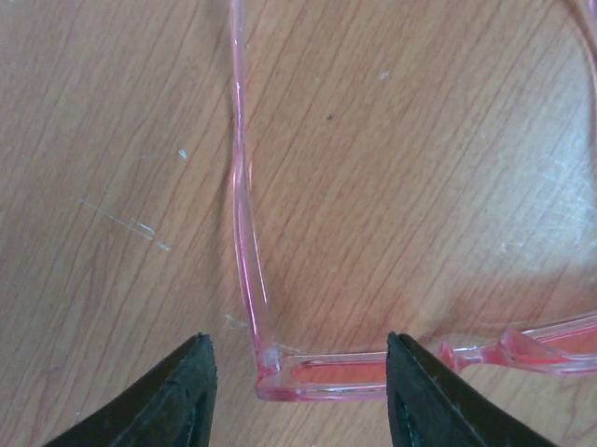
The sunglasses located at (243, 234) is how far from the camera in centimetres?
15.0 cm.
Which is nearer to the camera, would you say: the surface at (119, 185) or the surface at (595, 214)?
The surface at (595, 214).
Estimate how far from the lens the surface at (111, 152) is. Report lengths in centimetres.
15.6 cm.
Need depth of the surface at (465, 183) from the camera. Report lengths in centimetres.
13.8 cm.
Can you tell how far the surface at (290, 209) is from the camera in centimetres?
14.7 cm.
